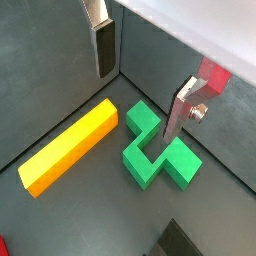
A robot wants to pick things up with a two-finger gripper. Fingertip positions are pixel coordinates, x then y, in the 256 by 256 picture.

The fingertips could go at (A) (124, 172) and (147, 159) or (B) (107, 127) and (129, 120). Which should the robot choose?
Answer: A

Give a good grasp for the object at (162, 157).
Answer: [[116, 168], [150, 155]]

